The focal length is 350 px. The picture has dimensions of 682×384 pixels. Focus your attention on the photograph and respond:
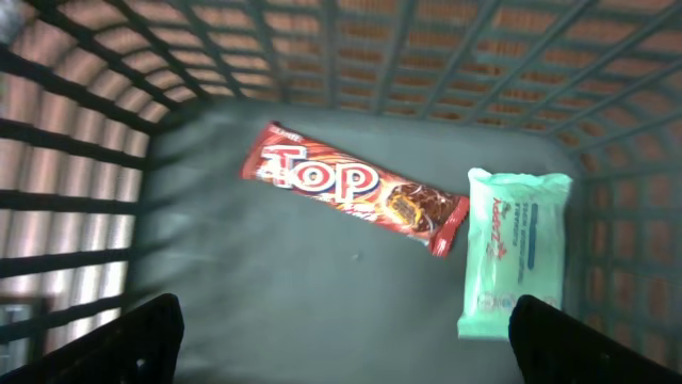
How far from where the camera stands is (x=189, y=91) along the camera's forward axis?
265 millimetres

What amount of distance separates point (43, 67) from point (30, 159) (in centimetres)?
4.9

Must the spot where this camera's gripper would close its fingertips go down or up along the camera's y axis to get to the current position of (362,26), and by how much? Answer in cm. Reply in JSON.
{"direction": "up", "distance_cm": 11.6}

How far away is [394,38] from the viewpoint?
18.0 cm

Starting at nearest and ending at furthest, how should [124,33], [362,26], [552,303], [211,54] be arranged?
[362,26] → [124,33] → [211,54] → [552,303]

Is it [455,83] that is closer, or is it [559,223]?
[455,83]

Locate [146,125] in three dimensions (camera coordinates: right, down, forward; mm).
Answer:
(-151, -52, 264)

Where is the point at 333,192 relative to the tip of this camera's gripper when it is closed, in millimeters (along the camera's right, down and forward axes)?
(-7, -34, 173)

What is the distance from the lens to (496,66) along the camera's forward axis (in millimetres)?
196

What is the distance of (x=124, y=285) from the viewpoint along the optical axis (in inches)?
10.28

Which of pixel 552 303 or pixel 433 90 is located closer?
pixel 433 90

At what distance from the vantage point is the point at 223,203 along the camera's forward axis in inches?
11.15

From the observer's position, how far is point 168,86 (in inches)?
9.94

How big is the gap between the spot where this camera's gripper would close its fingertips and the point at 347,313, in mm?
192

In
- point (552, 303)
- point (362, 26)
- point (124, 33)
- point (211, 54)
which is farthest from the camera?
point (552, 303)

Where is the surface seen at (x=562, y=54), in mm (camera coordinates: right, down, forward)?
(115, -72, 180)

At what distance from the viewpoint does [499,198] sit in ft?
0.896

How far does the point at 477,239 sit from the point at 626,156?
11.4 cm

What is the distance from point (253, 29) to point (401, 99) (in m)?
0.114

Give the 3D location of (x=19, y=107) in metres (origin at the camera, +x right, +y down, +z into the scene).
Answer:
(-0.166, -0.044, 0.175)

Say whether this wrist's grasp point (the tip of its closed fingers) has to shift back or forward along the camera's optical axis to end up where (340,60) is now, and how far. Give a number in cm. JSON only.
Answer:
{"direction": "forward", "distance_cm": 11.1}

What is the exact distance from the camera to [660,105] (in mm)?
196

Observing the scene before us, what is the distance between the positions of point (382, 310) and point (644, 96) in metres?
0.222

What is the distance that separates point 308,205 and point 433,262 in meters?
0.112

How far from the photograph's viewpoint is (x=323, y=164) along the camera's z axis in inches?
10.68

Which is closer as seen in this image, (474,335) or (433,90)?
(433,90)

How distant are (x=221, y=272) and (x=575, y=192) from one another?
295mm
